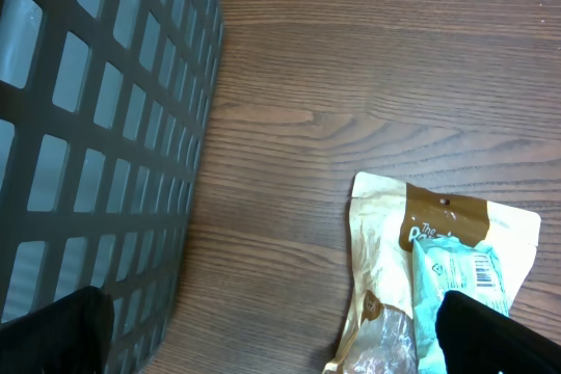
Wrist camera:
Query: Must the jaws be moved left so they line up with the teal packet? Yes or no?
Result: no
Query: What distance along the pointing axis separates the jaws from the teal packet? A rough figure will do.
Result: 13cm
